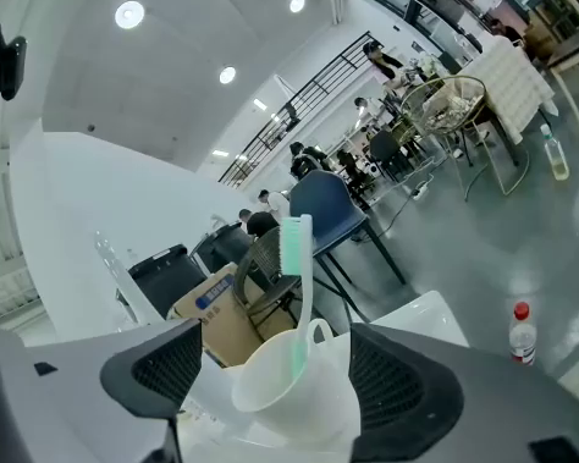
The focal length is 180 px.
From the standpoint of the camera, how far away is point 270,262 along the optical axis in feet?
3.753

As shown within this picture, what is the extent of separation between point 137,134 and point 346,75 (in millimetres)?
6592

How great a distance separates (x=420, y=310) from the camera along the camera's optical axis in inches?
5.76

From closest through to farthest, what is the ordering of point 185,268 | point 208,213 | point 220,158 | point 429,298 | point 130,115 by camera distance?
point 429,298 → point 185,268 → point 208,213 → point 130,115 → point 220,158

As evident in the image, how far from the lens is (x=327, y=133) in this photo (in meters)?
5.399

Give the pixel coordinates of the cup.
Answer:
[287,389]

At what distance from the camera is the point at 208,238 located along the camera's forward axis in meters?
1.642

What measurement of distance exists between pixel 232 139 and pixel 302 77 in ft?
11.006

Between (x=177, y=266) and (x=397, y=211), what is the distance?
2.101m

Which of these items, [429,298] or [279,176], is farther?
[279,176]

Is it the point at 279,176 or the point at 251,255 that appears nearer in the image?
the point at 251,255

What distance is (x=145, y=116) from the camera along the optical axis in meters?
3.938

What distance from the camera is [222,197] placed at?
359.6 cm

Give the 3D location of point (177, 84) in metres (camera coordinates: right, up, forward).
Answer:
(-3.041, 4.183, 3.837)

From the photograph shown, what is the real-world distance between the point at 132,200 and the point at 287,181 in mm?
4800

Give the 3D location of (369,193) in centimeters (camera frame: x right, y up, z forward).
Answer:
(173.4, 81.6, 383.6)

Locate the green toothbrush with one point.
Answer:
(298, 253)

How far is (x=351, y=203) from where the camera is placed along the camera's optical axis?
46.92 inches

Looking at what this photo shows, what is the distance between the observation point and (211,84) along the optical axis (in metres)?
4.528
